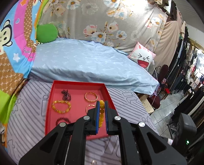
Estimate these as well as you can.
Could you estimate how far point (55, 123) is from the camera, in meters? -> Its depth is about 0.203 m.
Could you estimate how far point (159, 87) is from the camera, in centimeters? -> Around 121.5 cm.
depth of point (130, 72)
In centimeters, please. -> The depth is 67.7 cm.
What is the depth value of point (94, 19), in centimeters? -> Roughly 80.1 cm from the viewpoint.
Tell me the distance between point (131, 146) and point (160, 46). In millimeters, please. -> About 1530 mm apart.
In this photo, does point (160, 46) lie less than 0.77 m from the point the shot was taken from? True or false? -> false
